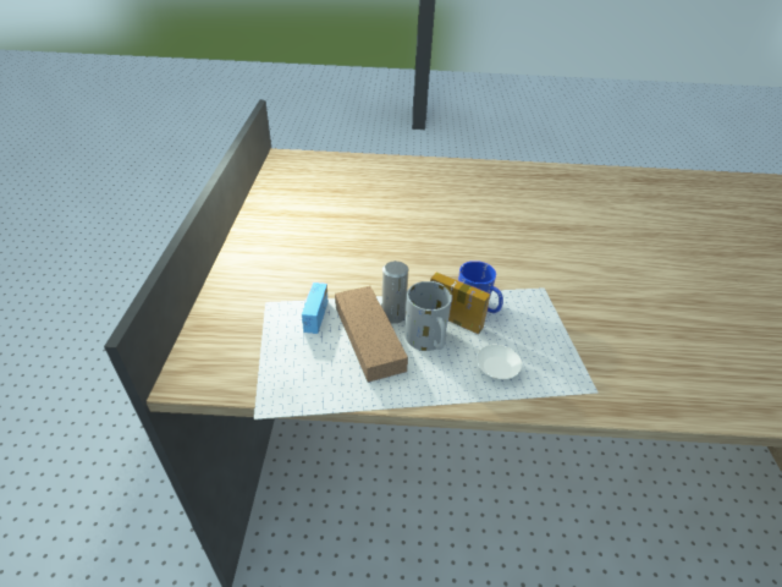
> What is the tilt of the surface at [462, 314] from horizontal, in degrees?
90°
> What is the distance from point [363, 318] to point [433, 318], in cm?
15.1 centimeters
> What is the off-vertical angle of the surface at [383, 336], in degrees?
90°
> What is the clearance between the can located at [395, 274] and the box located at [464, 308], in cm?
4.9 centimeters
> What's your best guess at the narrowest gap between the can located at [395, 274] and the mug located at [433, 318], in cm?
1.8 centimeters
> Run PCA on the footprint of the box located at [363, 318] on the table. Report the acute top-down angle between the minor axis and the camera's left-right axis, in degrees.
22°
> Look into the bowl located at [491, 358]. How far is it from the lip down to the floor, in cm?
1.8 centimeters
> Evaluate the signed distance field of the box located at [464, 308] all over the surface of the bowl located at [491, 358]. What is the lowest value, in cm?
5.2 centimeters
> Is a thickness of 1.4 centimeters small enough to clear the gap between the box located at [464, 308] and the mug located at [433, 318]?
yes
